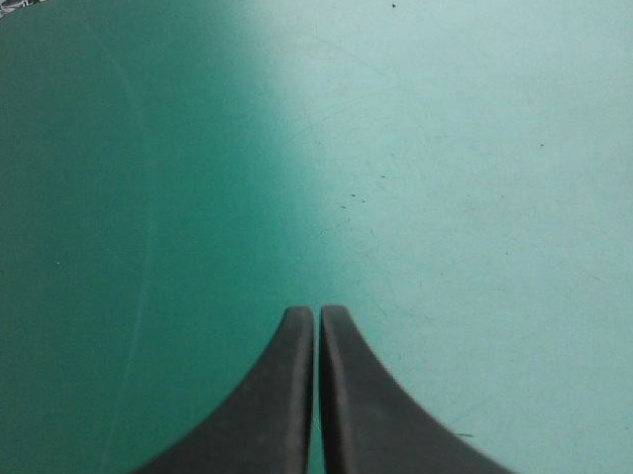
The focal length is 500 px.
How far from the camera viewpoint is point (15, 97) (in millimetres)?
524

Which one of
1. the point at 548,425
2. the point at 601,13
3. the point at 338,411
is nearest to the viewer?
the point at 338,411

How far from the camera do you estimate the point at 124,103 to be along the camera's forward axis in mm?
493

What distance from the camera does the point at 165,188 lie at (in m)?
0.432

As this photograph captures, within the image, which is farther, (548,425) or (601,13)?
(601,13)

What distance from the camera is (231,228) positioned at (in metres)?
0.401

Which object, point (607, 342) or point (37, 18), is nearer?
point (607, 342)

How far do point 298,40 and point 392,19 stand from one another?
0.320ft

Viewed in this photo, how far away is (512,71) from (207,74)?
290mm

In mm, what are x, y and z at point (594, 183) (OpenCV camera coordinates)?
(206, -40, 373)

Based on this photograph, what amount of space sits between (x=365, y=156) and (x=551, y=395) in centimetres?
22.0

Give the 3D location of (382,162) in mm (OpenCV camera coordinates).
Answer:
(54, -62, 411)

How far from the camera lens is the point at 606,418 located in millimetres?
298

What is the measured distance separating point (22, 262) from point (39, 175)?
0.300 ft

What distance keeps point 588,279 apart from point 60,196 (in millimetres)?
427

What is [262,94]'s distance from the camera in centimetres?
47.2

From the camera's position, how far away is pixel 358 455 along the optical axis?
6.4 cm

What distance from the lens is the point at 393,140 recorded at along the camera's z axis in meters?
0.422

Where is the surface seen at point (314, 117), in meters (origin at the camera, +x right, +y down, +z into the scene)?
(-0.002, -0.109, 0.448)

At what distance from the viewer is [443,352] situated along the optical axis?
330 mm

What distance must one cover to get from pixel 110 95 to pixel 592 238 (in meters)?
0.452

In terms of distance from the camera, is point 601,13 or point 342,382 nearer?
point 342,382

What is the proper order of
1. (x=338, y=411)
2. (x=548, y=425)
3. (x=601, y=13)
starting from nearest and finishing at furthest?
(x=338, y=411) < (x=548, y=425) < (x=601, y=13)
